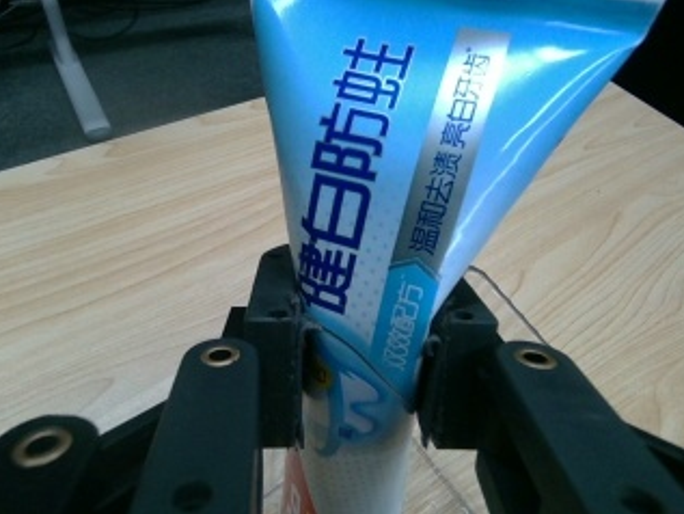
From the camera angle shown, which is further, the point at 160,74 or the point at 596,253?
the point at 160,74

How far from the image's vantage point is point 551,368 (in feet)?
0.241

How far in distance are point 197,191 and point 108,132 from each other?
1066 millimetres

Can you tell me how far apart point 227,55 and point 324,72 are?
1.602 meters

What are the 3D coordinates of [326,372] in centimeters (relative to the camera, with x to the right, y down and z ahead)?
(-0.3, 2.1, 8.6)

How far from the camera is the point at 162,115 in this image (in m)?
1.275

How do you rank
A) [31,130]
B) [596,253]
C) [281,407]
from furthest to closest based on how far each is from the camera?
[31,130] > [596,253] > [281,407]

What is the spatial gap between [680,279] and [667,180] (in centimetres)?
11.0

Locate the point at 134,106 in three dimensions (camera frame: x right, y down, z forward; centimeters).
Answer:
(-58.7, -42.5, 127.9)

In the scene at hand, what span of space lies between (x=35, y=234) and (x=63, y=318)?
0.212 feet

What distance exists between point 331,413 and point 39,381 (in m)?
0.199

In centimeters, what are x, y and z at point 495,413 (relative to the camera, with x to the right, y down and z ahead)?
(2.4, 2.5, 7.5)

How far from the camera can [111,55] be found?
4.602 feet

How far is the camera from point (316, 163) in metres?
0.078

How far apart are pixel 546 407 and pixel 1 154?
54.36 inches

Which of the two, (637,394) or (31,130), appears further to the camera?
(31,130)

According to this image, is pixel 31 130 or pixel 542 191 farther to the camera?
pixel 31 130

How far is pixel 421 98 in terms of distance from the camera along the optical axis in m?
0.074

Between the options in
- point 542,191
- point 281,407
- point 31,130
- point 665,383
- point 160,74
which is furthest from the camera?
point 160,74

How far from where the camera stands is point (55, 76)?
50.91 inches

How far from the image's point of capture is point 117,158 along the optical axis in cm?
31.4

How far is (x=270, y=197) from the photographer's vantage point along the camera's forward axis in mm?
317

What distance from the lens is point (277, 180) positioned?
0.328 m
